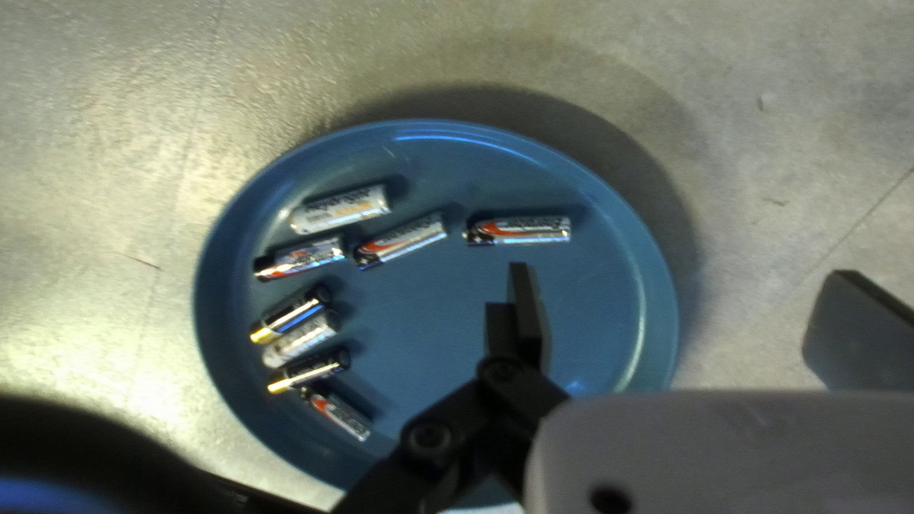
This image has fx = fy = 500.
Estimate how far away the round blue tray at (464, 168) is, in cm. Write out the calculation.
Physical span ~ 23.6 cm
Edges: (202, 354), (637, 216)
Span in the image = sqrt((637 - 202)**2 + (354 - 216)**2) = 456 px
Depth = focal length * physical span / span in the image = 500 * 23.6 / 456 = 25.9 cm
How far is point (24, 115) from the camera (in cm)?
23.9
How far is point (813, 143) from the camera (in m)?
0.225
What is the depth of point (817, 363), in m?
0.145
